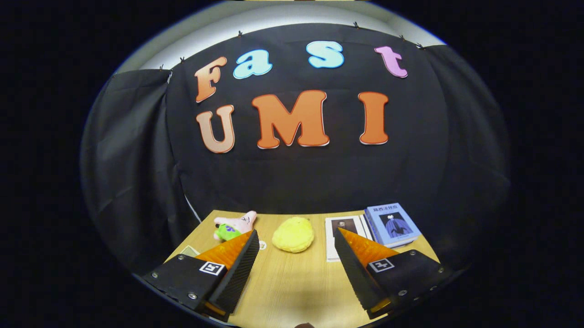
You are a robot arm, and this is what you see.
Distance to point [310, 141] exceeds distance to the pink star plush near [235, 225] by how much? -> 11.8 centimetres
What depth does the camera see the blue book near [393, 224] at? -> 42.9 centimetres
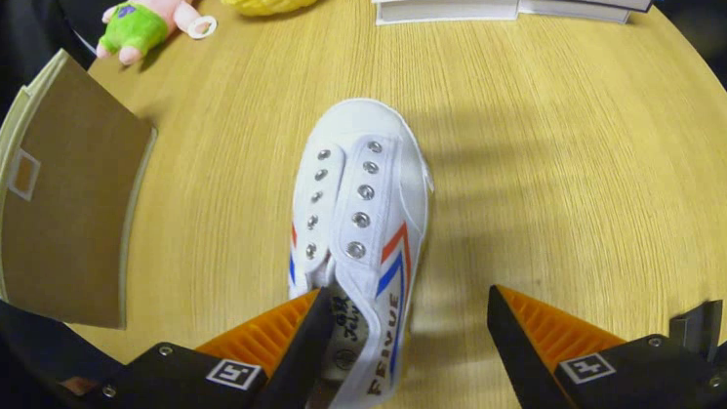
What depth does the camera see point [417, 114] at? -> 27.6 centimetres
